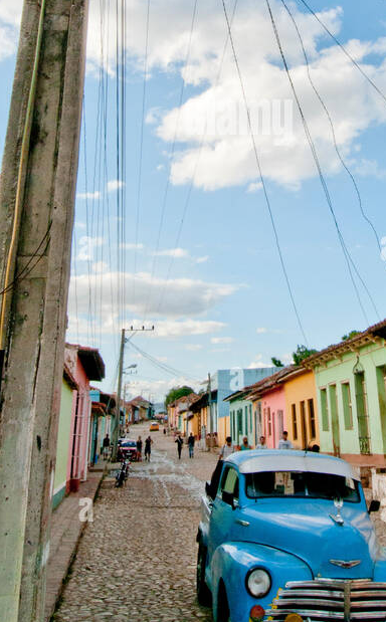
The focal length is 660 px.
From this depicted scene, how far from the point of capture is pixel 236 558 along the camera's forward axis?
5.00 metres

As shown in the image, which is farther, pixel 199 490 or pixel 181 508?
pixel 199 490

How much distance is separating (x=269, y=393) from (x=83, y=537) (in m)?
19.9

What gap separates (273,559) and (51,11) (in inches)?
154

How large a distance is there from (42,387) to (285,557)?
10.1 feet

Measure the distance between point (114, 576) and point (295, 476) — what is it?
11.6 ft

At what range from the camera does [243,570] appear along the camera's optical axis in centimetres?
483

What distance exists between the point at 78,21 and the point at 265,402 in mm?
30160

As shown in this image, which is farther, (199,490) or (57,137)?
(199,490)

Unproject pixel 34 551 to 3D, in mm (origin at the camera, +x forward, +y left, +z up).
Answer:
(2580, 542, -801)

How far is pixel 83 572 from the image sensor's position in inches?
358

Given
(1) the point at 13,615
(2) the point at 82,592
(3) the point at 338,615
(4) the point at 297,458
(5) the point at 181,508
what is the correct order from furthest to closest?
(5) the point at 181,508 → (2) the point at 82,592 → (4) the point at 297,458 → (3) the point at 338,615 → (1) the point at 13,615

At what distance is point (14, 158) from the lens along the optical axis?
2.68m

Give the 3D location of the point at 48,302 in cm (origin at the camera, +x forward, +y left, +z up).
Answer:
(266, 56, 5)

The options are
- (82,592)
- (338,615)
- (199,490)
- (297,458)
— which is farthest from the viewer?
(199,490)

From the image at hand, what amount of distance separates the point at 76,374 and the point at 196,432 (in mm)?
47477

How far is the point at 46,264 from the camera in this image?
8.76ft

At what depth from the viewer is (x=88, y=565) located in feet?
31.3

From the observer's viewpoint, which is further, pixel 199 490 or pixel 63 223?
pixel 199 490

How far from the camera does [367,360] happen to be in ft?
59.5

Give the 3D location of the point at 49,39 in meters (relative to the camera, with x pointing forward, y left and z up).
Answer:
(2.79, 0.64, 1.20)

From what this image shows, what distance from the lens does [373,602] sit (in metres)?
4.73

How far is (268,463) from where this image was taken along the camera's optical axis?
6.38 m
